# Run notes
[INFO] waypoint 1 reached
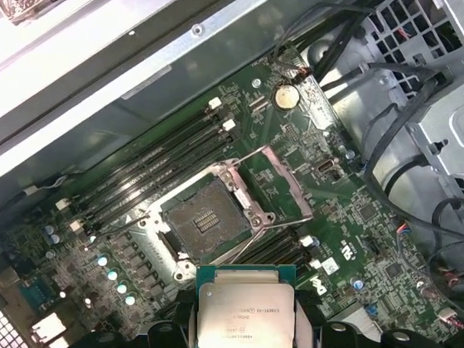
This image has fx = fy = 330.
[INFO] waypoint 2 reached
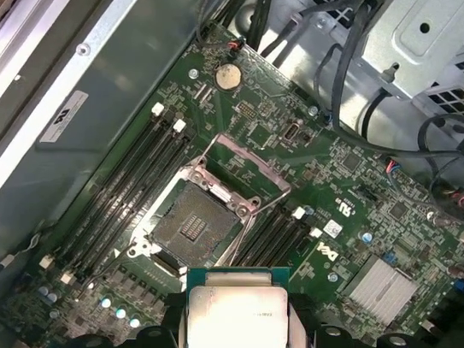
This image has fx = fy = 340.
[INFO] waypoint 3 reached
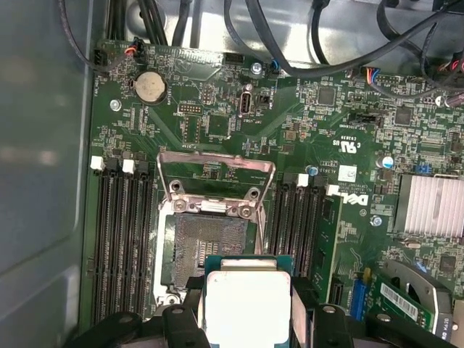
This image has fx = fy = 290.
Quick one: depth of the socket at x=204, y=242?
207 mm
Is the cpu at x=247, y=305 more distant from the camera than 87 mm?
yes
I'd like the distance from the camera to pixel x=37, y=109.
145 mm
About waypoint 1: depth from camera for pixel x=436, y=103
204 mm
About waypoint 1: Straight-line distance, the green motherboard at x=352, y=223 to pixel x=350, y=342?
206 mm
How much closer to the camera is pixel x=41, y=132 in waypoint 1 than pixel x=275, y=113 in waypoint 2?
152 mm
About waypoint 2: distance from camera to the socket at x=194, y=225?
278 mm
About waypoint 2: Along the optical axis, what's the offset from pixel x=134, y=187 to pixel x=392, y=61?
-72 mm
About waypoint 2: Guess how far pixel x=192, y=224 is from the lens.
278 mm
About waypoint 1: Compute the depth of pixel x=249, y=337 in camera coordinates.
142 mm
